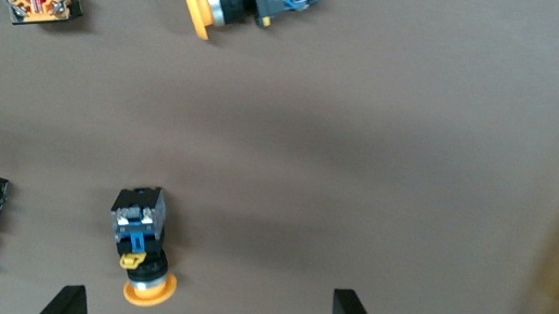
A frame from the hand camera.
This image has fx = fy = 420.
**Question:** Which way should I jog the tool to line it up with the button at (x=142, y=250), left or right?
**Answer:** left

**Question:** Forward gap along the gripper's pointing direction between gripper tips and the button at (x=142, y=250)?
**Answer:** 0.117 metres

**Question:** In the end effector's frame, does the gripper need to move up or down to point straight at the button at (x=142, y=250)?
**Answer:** down

